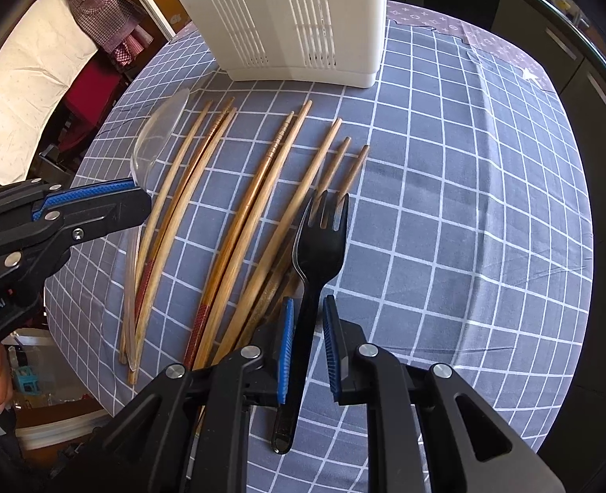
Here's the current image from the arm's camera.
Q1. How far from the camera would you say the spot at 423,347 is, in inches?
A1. 4.6 inches.

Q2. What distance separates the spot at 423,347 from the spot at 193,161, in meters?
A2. 0.201 meters.

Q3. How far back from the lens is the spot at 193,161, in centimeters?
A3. 16.6 centimeters.

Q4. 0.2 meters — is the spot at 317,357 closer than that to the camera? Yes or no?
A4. Yes.

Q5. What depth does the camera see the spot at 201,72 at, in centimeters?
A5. 20.0 centimeters.

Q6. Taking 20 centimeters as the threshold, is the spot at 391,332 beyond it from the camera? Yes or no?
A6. No.

